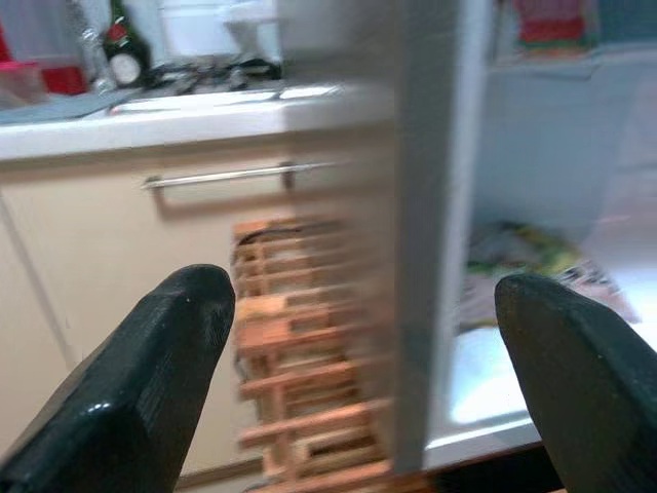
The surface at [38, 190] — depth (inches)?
21.2 in

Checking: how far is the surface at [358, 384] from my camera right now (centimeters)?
31.1 cm

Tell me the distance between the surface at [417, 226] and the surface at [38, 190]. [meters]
0.555 m

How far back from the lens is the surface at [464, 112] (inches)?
6.3 in

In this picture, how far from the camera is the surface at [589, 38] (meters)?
0.249 m

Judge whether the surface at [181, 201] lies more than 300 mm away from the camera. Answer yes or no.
yes

